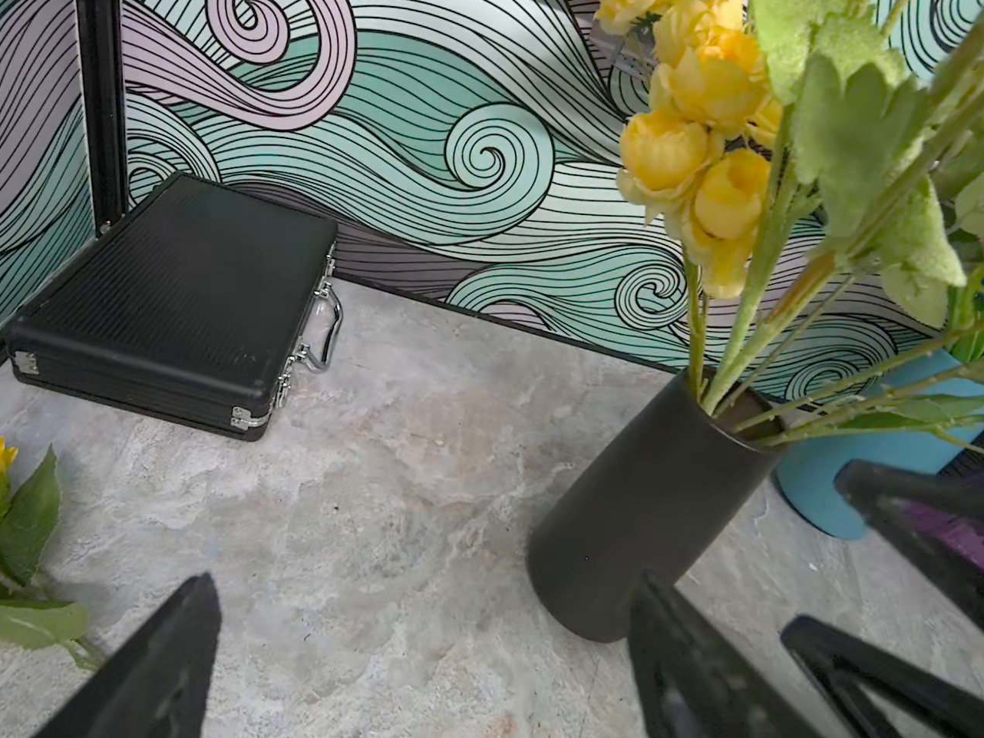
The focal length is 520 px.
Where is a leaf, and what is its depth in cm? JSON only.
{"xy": [30, 623], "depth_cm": 29.4}
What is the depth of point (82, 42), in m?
0.54
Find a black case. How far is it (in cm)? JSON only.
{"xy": [163, 329], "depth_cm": 43.9}
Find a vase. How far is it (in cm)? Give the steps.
Position in the image: (644, 511)
Endpoints: (550, 613), (752, 393)
Apparent span = √((752 − 550)² + (613 − 393)²) = 299 px
Physical span ≈ 21.8 cm
Depth = focal length × physical span / apparent span = 520 × 21.8 / 299 = 37.9 cm
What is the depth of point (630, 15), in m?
0.31
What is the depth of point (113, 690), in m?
0.07
